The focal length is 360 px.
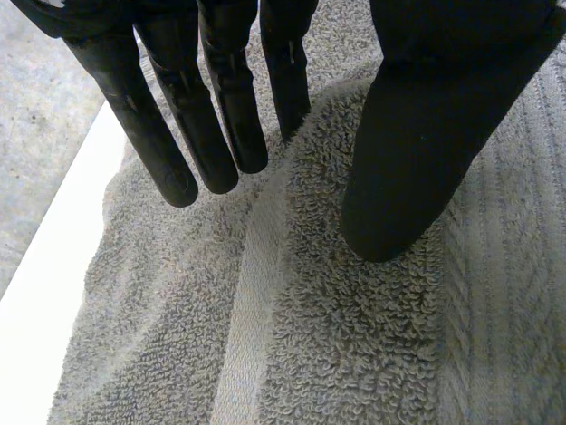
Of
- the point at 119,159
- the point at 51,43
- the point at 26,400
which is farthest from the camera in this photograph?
the point at 51,43

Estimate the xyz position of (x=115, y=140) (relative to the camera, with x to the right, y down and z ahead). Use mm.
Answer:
(-249, -108, 529)

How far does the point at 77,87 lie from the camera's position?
0.635m

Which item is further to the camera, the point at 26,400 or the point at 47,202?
the point at 47,202

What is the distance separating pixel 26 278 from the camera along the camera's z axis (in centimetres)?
46.7

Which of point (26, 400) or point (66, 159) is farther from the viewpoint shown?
point (66, 159)

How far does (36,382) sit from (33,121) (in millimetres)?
419

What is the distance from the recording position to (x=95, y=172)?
0.510 metres

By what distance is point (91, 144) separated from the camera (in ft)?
1.905

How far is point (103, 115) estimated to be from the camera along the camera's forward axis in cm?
62.1

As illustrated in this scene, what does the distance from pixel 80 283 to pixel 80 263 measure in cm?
3.1

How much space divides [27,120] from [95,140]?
104 mm

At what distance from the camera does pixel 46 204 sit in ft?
1.809

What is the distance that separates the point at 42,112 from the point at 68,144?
61 mm

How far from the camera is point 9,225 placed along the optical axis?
508 millimetres

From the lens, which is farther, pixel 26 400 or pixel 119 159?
pixel 119 159

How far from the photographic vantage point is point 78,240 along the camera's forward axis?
43.5 centimetres

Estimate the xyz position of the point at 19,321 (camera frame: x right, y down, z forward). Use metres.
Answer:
(-0.313, 0.129, 0.418)

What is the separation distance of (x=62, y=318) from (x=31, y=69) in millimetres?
447

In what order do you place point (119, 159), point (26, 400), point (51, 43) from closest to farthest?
point (26, 400) → point (119, 159) → point (51, 43)

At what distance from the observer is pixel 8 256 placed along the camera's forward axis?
19.62 inches

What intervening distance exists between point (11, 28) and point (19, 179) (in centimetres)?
25.6

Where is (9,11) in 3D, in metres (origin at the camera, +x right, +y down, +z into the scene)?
(-0.444, -0.327, 0.580)
